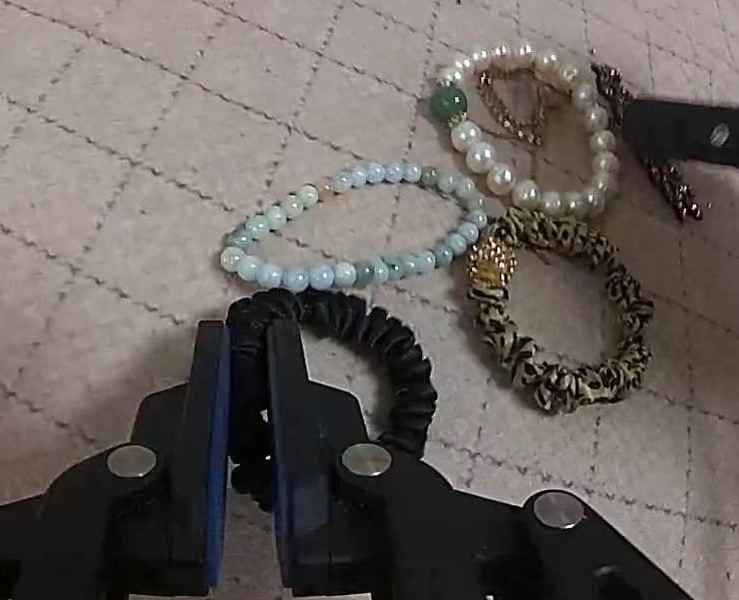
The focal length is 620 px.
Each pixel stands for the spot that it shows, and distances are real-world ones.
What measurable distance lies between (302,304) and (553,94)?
0.127m

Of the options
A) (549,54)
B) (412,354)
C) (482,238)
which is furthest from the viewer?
(549,54)

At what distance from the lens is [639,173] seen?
20.8cm

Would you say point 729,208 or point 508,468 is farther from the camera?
point 729,208

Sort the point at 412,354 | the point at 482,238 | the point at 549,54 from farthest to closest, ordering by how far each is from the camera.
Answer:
the point at 549,54
the point at 482,238
the point at 412,354

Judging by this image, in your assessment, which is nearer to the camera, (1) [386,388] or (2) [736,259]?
(1) [386,388]

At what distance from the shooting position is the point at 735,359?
0.183 m

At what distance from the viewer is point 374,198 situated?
168mm

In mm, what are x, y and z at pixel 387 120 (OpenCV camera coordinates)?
(6, -54, 181)

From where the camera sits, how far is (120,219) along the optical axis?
142 millimetres

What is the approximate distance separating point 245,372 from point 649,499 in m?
0.114

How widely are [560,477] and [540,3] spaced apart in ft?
0.632

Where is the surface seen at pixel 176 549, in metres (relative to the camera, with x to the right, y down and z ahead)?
(-0.022, 0.032, 0.070)

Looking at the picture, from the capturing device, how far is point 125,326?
13.2cm

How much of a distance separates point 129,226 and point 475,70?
0.430 ft

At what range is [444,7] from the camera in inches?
8.46

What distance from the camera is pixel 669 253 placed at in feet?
0.639

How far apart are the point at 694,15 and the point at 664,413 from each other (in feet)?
0.766

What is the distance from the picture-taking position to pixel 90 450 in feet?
0.389

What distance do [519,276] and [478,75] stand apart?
79 mm

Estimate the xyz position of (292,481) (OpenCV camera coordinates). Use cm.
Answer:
(-0.9, 2.5, 8.0)

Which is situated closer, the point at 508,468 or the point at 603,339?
the point at 508,468

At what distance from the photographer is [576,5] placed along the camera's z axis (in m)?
0.245
